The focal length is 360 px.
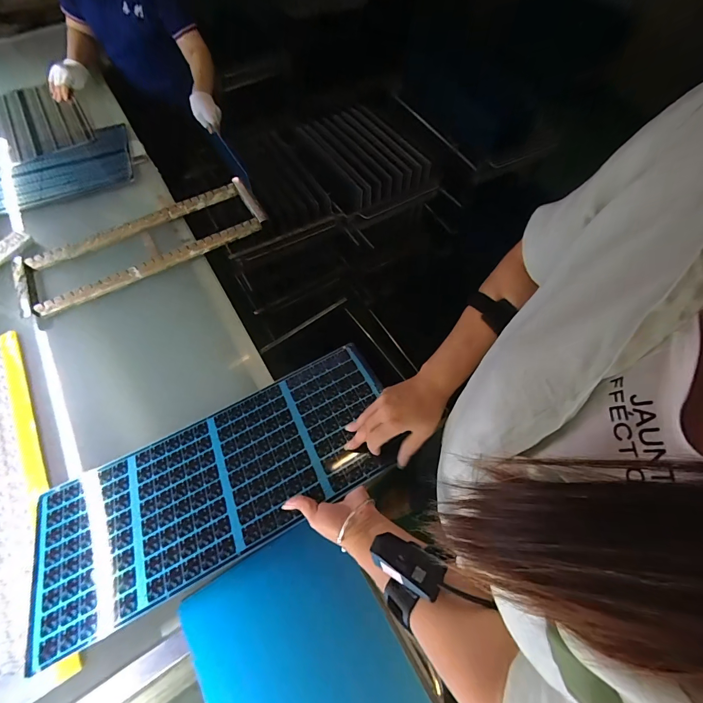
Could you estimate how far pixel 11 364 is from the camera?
706 mm

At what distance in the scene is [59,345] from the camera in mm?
744

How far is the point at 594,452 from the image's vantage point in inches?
7.71

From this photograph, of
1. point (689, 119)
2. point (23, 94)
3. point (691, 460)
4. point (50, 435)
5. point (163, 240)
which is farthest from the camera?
point (23, 94)

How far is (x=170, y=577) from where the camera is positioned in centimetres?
49.7

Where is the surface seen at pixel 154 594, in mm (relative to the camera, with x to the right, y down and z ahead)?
(-259, 318, 487)

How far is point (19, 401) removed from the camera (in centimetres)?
66.8

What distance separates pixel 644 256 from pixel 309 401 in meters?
0.496

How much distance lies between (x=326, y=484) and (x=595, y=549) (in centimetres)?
40.2

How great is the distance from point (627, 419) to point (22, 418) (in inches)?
34.05

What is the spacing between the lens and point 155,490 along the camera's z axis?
57.2cm

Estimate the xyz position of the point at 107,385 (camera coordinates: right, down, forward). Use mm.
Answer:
(-516, 70, 769)

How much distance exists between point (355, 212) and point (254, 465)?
0.999 m

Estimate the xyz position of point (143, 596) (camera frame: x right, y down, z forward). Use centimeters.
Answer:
(-27.4, 32.2, 48.7)

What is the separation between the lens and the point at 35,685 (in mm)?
488

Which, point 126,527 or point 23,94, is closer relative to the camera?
point 126,527

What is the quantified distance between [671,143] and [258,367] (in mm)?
630

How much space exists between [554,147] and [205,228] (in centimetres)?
134.6

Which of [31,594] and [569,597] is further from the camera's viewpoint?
[31,594]

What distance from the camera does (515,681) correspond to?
0.263 meters

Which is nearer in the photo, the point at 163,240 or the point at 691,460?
the point at 691,460

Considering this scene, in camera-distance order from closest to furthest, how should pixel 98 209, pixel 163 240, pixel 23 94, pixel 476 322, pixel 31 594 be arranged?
1. pixel 476 322
2. pixel 31 594
3. pixel 163 240
4. pixel 98 209
5. pixel 23 94

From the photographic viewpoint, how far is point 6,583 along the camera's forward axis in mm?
536
